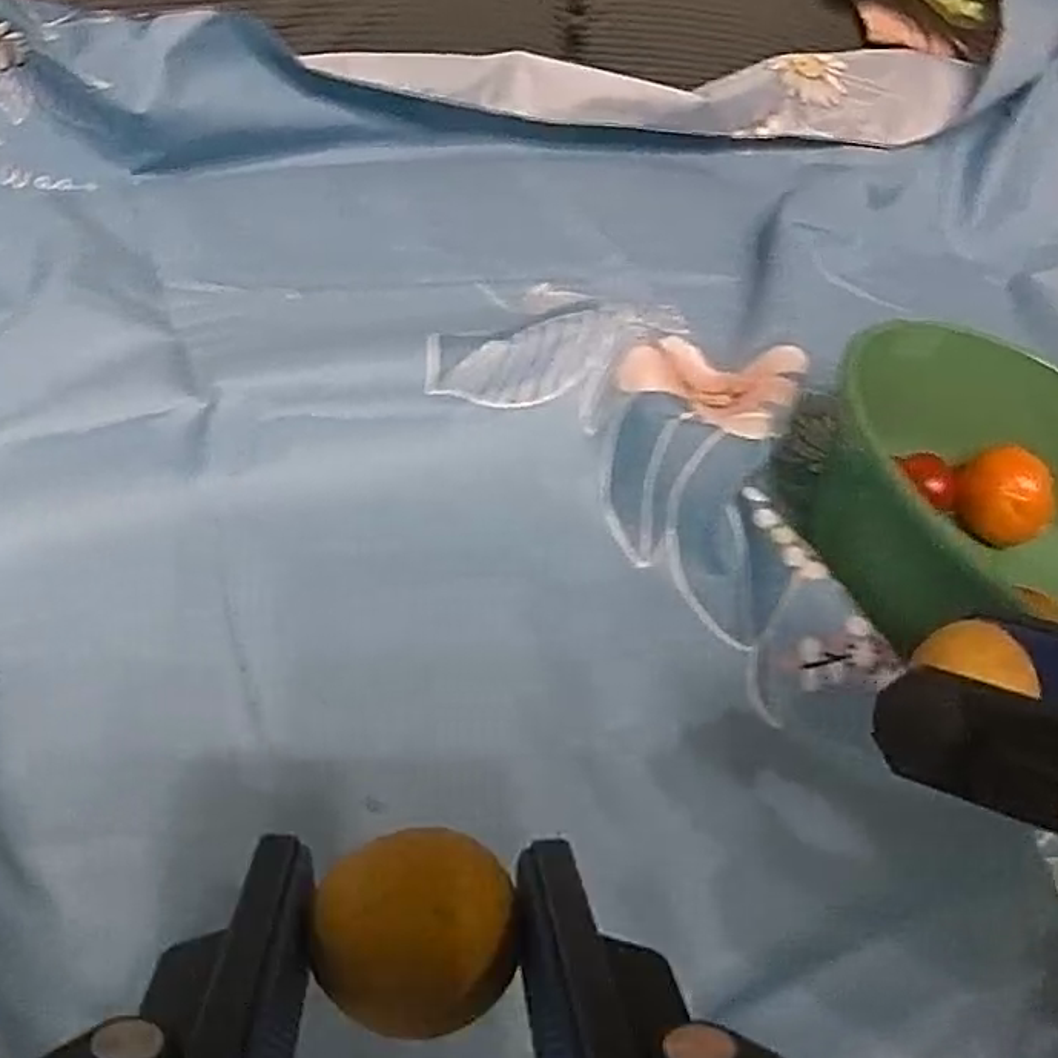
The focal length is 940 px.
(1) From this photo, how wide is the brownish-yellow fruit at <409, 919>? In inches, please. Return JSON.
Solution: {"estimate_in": 0.9}
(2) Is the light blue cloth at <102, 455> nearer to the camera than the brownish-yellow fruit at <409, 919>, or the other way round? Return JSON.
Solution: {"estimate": "brownish-yellow fruit"}
